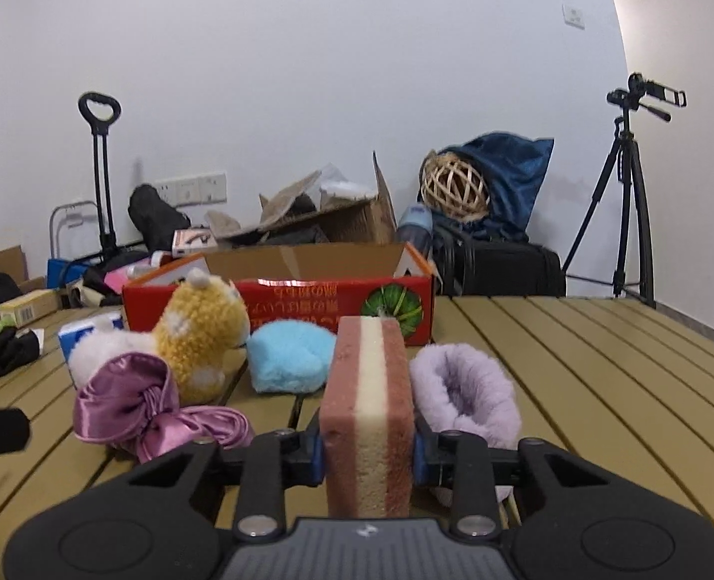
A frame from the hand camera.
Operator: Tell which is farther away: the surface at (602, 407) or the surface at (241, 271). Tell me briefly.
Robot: I'd go with the surface at (241, 271).
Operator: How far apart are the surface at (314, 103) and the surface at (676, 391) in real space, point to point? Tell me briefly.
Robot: Around 43.3 in.
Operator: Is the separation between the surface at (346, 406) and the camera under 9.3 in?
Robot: yes
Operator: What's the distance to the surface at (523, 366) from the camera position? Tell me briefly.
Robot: 12.2 in from the camera.
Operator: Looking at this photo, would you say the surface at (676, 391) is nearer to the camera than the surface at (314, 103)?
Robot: yes
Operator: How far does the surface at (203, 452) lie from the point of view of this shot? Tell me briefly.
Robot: Its depth is about 3.1 in.
